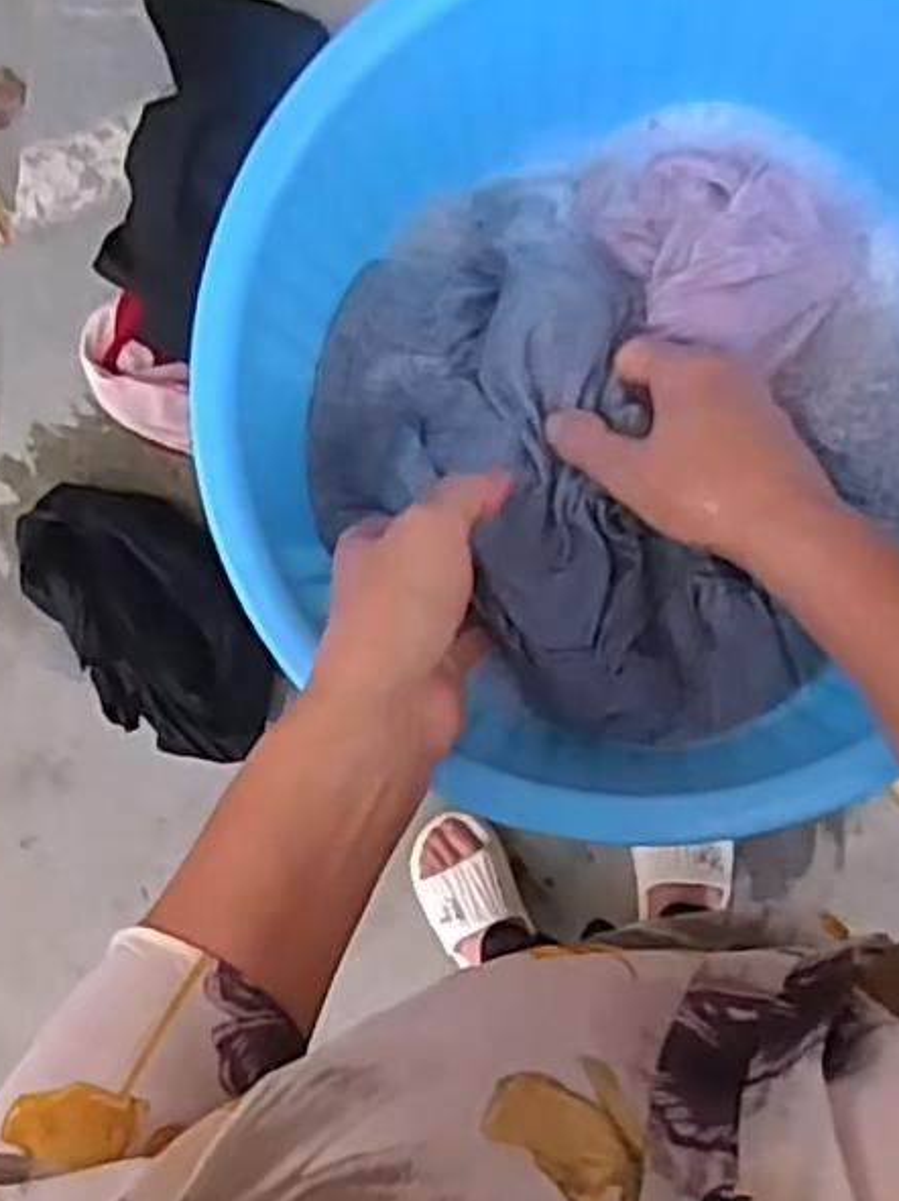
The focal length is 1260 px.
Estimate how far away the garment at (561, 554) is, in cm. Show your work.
Edge pixels: (429, 209), (686, 741)
Real span: about 26.6 cm
Span in pixels = sqrt((686 - 429)^2 + (741 - 209)^2) = 591 px
Depth = focal length * real span / span in pixels = 1260 * 26.6 / 591 = 56.7 cm
